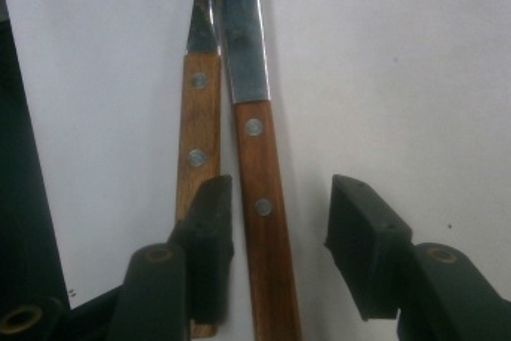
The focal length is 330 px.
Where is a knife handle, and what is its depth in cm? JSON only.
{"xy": [271, 280], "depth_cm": 10.7}
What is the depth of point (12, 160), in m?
0.171
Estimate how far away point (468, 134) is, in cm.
11.7
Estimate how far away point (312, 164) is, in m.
0.120
